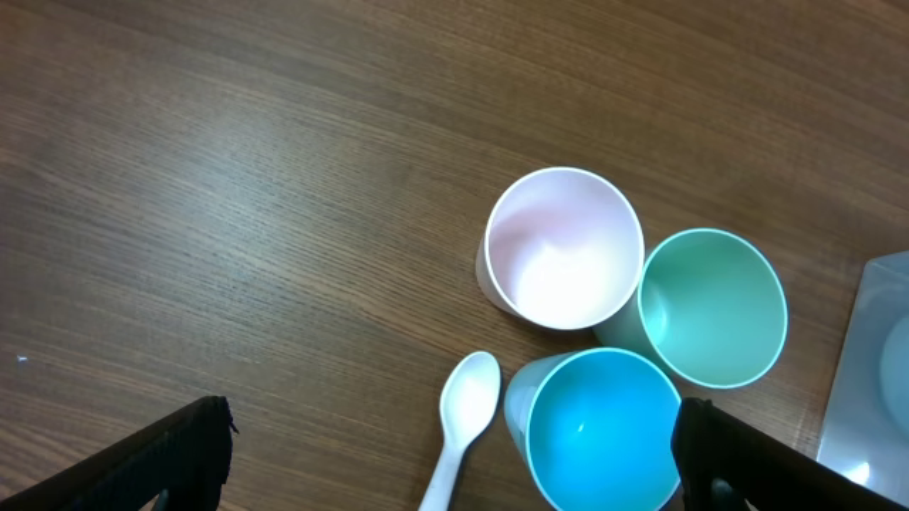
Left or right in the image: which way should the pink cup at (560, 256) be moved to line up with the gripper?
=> Left
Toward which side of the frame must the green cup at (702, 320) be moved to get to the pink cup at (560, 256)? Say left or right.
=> Left
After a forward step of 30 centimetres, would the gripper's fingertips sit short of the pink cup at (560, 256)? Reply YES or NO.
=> NO
